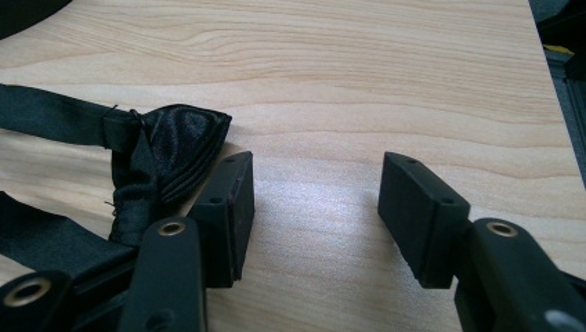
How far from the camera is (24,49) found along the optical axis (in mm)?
153

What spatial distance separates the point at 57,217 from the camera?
3.45 inches

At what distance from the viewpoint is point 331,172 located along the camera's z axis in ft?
0.388

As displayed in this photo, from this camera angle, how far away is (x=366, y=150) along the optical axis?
0.405ft

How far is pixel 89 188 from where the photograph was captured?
11.4cm

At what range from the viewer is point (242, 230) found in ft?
0.255

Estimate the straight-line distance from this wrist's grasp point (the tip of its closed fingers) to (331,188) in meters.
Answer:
0.007

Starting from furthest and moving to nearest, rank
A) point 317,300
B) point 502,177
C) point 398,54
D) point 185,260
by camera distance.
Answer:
1. point 398,54
2. point 502,177
3. point 317,300
4. point 185,260

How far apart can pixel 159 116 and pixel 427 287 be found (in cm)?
10.4

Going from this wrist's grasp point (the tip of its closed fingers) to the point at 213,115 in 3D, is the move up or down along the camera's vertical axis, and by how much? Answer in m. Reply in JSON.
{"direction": "up", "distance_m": 0.025}

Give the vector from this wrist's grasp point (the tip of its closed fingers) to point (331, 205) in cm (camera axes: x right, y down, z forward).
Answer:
(0.5, 0.8, -0.1)

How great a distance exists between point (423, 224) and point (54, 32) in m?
0.201

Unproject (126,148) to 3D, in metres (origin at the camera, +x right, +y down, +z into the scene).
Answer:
(-0.054, -0.005, 0.096)

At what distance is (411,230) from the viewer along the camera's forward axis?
0.076 meters

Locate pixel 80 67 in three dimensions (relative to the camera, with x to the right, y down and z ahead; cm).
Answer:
(-10.4, -4.9, 14.7)

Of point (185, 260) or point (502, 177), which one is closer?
point (185, 260)

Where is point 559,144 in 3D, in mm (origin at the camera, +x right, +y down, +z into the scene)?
(112, -9, 125)

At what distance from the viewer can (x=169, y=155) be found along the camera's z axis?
102 millimetres

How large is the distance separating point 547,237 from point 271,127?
0.110m

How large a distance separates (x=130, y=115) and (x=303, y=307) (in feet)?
0.274

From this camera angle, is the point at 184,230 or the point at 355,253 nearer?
the point at 184,230

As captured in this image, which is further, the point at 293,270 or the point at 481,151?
the point at 481,151

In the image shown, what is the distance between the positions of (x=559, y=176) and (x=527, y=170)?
0.012 m

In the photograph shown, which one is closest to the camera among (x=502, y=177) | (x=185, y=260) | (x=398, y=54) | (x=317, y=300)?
(x=185, y=260)

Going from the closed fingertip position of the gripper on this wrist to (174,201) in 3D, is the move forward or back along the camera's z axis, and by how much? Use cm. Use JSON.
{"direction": "back", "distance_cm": 1.7}

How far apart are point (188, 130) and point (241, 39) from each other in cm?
6.9

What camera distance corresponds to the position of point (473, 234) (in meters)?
0.063
